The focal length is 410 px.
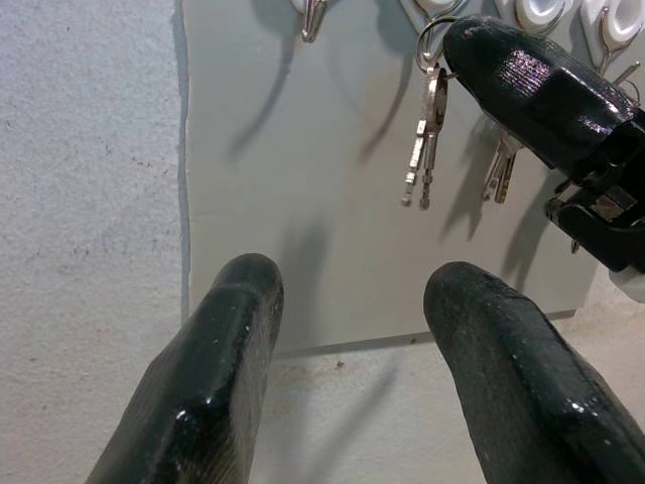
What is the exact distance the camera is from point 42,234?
17.2 centimetres

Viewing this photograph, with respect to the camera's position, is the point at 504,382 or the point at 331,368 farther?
the point at 331,368

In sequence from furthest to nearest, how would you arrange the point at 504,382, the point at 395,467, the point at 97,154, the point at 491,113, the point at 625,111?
1. the point at 395,467
2. the point at 97,154
3. the point at 491,113
4. the point at 625,111
5. the point at 504,382

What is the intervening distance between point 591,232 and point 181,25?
0.17 metres

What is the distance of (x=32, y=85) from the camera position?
153 mm

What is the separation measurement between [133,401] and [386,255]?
0.19 meters

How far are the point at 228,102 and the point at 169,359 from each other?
141 mm

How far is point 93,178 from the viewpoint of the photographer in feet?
0.56

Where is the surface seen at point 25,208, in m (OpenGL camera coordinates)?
(-0.122, 0.013, -0.166)

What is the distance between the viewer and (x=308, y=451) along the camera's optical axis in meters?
0.27

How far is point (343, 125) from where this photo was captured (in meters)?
0.20

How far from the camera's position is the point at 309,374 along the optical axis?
24.9 centimetres

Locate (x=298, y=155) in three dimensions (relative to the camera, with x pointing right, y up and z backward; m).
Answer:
(-0.013, 0.041, -0.197)

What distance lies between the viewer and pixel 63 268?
0.18 metres

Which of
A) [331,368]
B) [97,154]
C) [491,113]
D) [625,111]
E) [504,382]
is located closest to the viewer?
[504,382]

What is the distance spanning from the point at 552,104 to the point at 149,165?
0.15 metres

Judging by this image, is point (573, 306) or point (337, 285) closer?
point (337, 285)

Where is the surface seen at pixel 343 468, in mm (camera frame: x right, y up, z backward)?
(12, -160, -289)

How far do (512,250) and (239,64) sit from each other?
0.20 meters

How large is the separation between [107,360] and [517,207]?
0.25m

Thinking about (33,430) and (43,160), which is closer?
(43,160)

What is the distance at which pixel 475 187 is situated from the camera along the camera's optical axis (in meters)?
0.24

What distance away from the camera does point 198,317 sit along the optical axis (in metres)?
0.07
